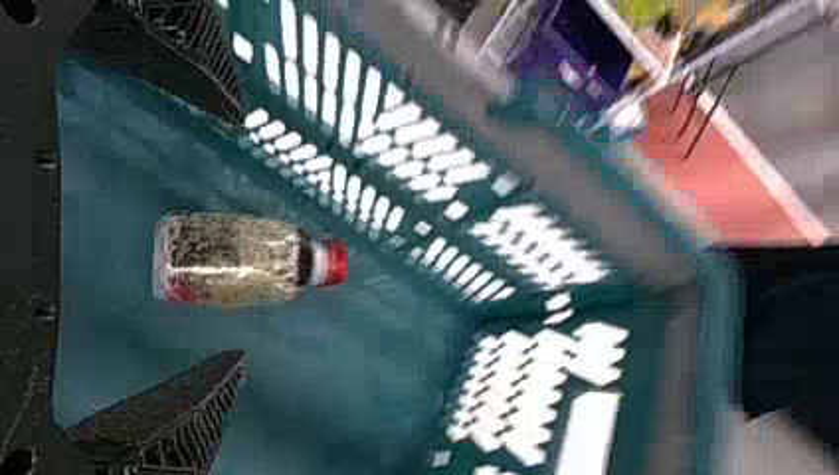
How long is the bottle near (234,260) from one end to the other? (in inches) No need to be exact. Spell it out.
five inches

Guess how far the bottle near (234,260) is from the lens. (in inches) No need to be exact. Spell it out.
ten inches

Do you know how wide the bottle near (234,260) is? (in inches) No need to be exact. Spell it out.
two inches

